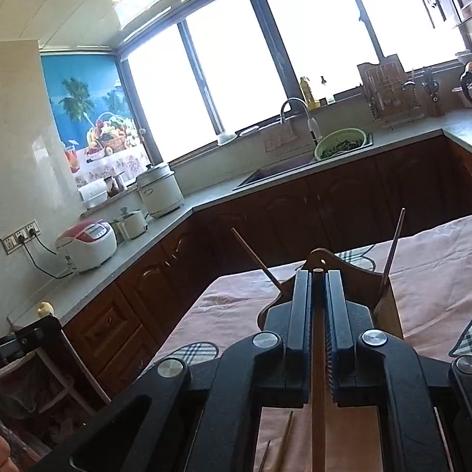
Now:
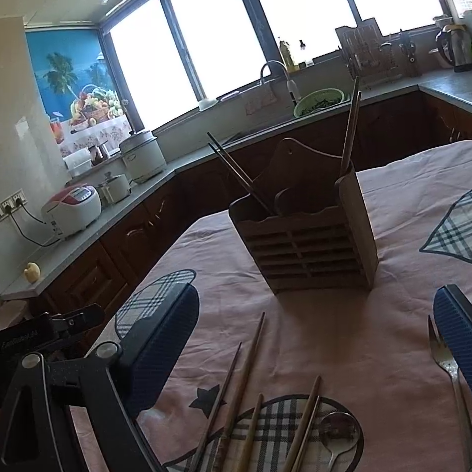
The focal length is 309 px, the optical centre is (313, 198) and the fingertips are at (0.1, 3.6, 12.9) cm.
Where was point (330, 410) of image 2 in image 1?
out of view
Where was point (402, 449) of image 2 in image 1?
out of view
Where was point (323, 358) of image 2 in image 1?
[351, 465]
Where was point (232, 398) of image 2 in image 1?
out of view
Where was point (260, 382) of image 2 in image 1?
out of view
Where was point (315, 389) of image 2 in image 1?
out of view
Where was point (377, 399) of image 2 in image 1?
out of view
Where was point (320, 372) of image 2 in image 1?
out of view
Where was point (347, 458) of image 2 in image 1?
out of view
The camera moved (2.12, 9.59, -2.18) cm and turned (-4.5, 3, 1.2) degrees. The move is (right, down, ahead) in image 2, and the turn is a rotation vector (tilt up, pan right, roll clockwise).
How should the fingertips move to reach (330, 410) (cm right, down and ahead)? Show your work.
Match in image 1: out of view, so can't triangulate
Depth by eye ~ 20.6 cm
Right of the camera ~ 1.3 cm
Down from the camera ~ 17.0 cm
From the fingertips = (right, down, depth) - fingertips = (1.3, 17.0, 20.6) - (0.1, 3.6, 12.9) = (1.2, 13.4, 7.7) cm
Between the fingers? no
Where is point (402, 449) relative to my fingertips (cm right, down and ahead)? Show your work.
Match in image 1: out of view, so can't triangulate
Depth by eye ~ 15.5 cm
Right of the camera ~ 6.1 cm
Down from the camera ~ 17.5 cm
From the fingertips = (right, down, depth) - fingertips = (6.1, 17.5, 15.5) - (0.1, 3.6, 12.9) = (6.0, 13.9, 2.6) cm
Between the fingers? no
